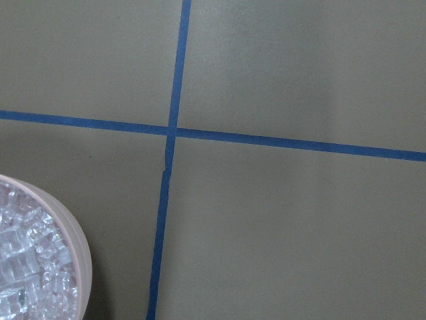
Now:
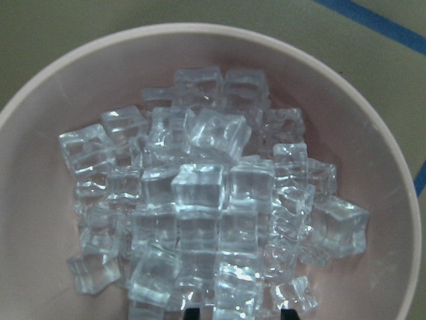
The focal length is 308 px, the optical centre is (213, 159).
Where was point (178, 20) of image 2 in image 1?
out of view
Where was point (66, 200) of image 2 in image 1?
out of view
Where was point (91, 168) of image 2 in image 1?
out of view
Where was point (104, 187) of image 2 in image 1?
out of view
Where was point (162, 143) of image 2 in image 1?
out of view
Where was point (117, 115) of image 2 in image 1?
out of view
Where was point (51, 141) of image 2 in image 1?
out of view
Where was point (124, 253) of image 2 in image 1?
out of view
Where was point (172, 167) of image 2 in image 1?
out of view
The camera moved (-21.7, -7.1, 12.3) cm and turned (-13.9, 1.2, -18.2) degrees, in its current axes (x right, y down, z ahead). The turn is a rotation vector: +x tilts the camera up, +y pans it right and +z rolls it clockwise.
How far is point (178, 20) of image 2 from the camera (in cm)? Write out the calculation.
In image 1: out of view, so can't triangulate
Estimated depth ≈ 20.7 cm
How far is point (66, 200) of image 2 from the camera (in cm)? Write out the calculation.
In image 1: out of view, so can't triangulate
Estimated depth ≈ 19.0 cm
